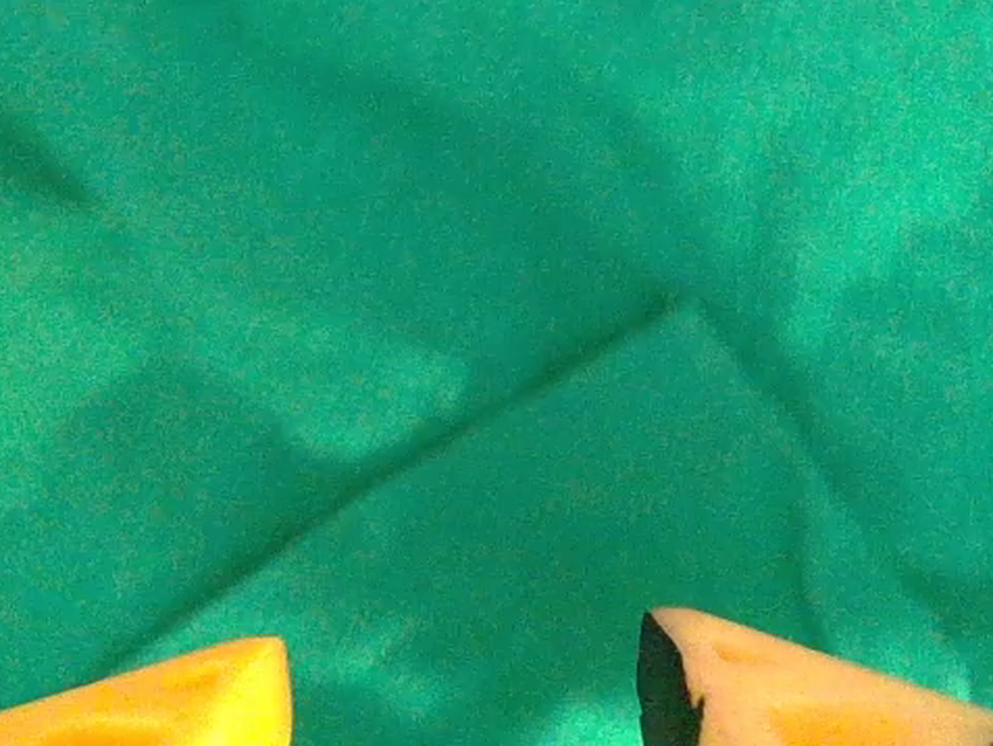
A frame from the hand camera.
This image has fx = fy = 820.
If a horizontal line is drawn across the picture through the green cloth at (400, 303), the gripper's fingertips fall below it.
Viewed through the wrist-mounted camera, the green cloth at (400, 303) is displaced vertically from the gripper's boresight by 0.022 meters up.
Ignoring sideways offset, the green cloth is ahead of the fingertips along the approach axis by 0.051 meters.
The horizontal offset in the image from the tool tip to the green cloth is 0.010 meters to the left.
